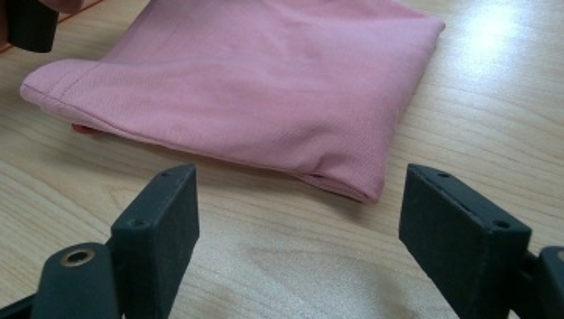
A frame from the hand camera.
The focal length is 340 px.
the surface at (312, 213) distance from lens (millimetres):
135
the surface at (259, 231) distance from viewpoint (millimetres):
130
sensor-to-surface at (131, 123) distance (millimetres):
141
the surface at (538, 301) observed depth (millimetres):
63
